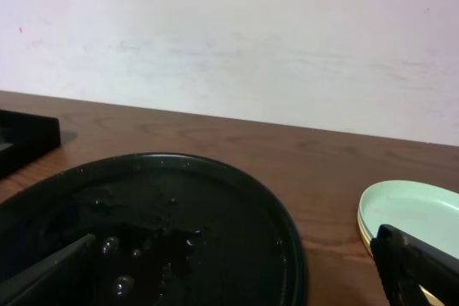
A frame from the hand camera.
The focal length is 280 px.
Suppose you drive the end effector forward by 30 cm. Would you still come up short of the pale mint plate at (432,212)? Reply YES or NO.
NO.
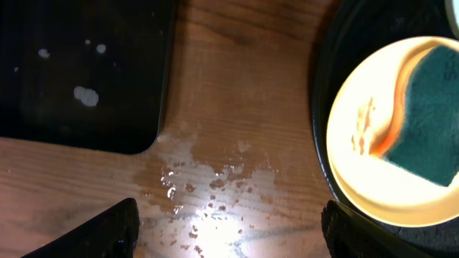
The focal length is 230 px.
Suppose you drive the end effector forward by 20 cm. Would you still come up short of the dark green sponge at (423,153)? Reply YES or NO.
NO.
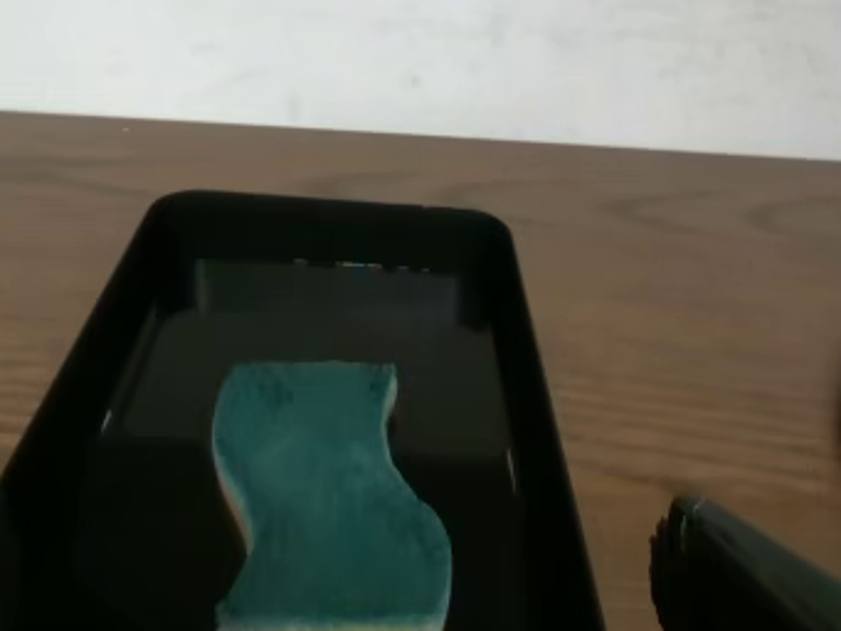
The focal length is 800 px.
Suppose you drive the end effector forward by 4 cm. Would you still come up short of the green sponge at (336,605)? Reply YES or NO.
YES.
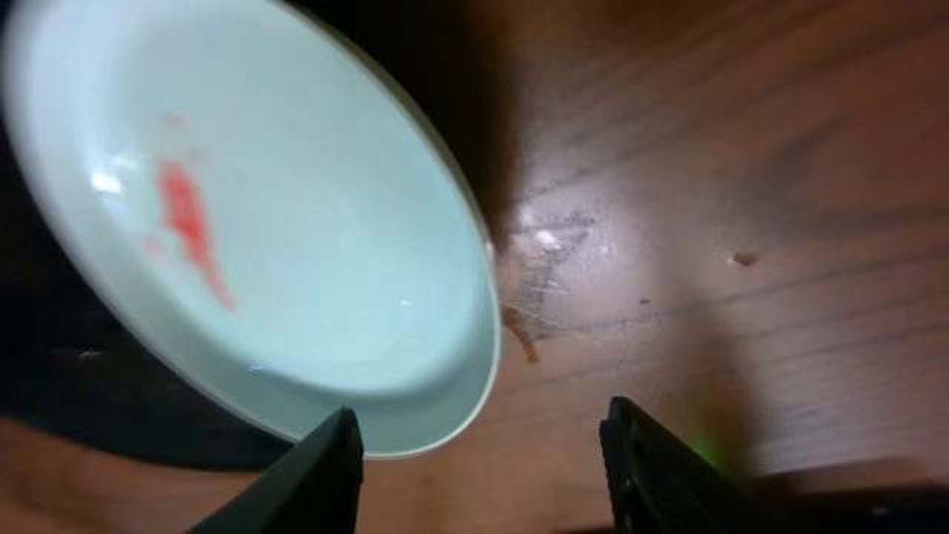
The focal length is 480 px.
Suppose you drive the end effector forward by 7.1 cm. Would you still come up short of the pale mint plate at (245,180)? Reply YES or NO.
YES.
